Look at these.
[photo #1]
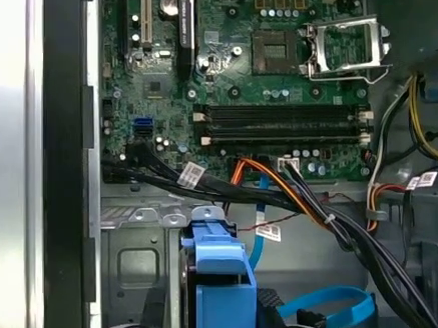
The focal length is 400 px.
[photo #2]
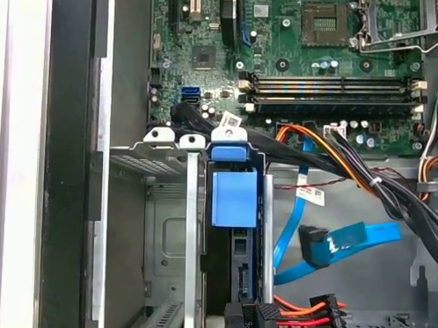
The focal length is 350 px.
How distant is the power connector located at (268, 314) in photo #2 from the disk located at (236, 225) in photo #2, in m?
Approx. 0.042m

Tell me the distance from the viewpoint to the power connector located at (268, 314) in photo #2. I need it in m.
Approx. 0.145m

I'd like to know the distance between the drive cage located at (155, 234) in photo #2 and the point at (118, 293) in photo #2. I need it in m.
Approx. 0.096m

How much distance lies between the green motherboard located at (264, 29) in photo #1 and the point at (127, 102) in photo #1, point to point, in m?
Approx. 0.143m

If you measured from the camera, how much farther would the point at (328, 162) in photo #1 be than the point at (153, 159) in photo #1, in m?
Approx. 0.076m

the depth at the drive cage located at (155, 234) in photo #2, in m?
Approx. 0.322m

